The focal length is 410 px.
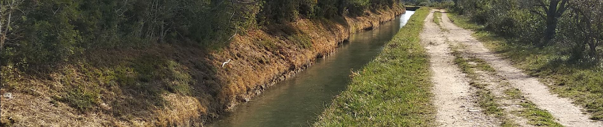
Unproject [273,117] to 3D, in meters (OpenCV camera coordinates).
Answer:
(-0.90, 1.73, 12.95)

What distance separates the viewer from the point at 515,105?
10.5 meters

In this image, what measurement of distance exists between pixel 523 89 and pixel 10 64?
13.3 m

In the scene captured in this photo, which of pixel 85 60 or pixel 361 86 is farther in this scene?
pixel 361 86

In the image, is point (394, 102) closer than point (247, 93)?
Yes

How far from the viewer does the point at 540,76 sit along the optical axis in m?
14.0

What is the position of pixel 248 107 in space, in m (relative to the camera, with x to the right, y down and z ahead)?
(-1.86, 1.54, 14.26)

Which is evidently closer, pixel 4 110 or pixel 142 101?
pixel 4 110

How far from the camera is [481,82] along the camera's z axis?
13641mm

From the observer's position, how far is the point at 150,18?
1316cm

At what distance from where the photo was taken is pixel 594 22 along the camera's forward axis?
51.8 ft

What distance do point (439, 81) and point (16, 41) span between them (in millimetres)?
12324

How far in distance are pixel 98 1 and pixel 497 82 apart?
40.8ft

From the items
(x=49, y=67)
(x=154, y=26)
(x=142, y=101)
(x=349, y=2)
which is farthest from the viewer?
(x=349, y=2)

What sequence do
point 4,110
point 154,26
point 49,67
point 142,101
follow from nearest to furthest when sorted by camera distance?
1. point 4,110
2. point 49,67
3. point 142,101
4. point 154,26

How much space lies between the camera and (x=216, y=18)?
1525 centimetres

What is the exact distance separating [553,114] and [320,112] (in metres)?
6.41

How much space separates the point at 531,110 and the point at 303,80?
419 inches

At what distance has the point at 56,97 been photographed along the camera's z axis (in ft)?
28.4

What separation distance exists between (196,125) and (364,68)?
9209 mm

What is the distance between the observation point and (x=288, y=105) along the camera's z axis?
14.4m

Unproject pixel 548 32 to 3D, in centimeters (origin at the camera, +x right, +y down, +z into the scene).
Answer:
(1382, -171, 2266)

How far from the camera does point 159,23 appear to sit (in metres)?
13.6
